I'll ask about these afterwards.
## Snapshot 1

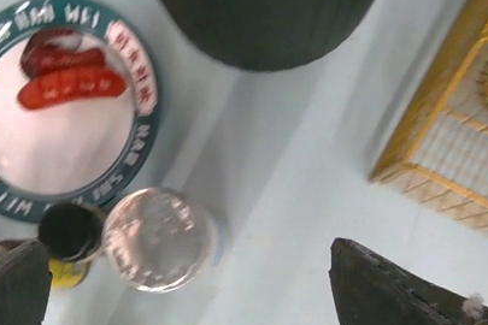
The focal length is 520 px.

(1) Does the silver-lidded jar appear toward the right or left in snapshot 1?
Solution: Left
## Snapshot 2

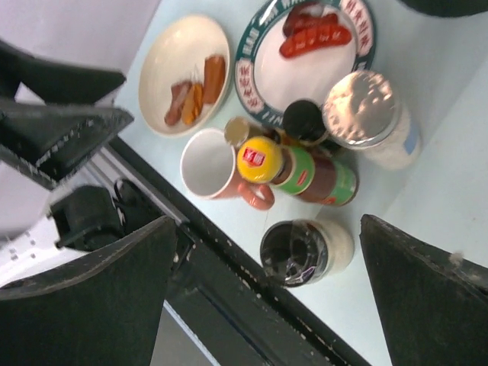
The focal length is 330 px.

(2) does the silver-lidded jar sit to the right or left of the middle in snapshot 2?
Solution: Right
